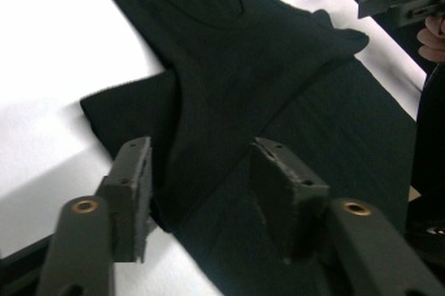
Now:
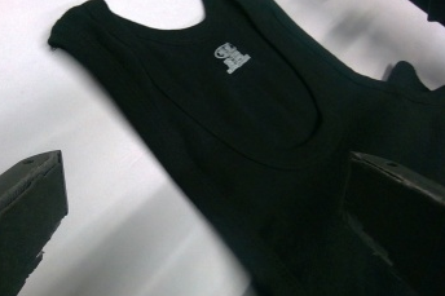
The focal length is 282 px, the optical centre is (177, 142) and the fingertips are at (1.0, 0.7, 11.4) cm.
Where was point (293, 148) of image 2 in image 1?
[216, 17]
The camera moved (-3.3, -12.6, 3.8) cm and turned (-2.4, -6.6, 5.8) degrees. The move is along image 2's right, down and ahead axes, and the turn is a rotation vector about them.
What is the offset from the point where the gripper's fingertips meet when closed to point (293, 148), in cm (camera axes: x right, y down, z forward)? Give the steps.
Same point in image 1: (216, 17)
Lens distortion: small
Without the rotation = (216, 17) rotated by (2.4, 6.6, -5.8) degrees = (237, -5)
Shift in y = -5 − 148 = -153 px
Pixels from centre = -5 − 142 = -147 px
Depth = (focal length × move down − pixels from centre × move ahead) / shift = (282 × (-12.6) − (-147) × 3.8) / (-153) = (-3553.2 − (-558.6)) / (-153) = -2994.6 / (-153) = 19.6 cm
Right of the camera = (x − centre x) × depth / focal length = (293 − 177) × 19.6 / 282 = 8.1 cm
Down from the camera = (y − centre y) × depth / focal length = (148 − 142) × 19.6 / 282 = 0.4 cm
Offset = (right, down, depth) − fingertips = (8.1, 0.4, 19.6) − (1.0, 0.7, 11.4) = (7.1, -0.3, 8.2) cm
If I closed now, would that point be between the fingertips? no
